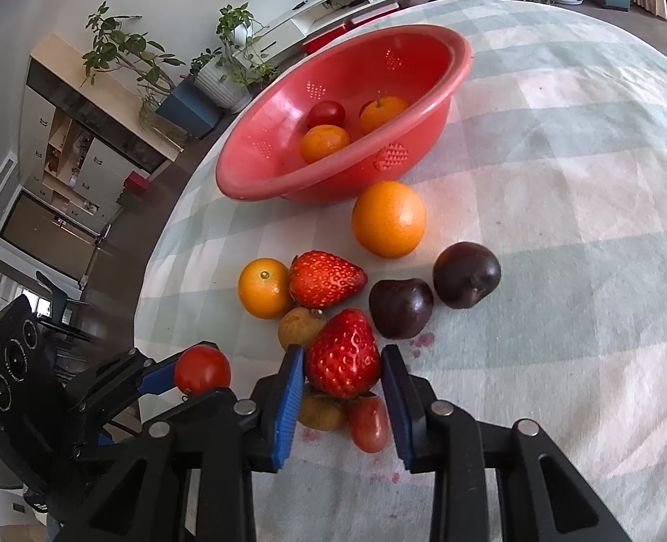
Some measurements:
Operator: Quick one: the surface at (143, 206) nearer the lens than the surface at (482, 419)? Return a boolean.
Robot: False
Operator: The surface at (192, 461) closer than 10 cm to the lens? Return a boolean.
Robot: True
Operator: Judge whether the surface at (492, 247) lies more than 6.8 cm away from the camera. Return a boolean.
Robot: True
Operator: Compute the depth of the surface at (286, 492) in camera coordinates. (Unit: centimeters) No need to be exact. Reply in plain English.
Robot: Its depth is about 13 cm.
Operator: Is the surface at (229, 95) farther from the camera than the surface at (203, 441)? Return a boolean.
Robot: True
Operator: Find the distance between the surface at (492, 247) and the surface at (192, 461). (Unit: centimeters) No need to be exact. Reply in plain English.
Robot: About 15 cm apart.
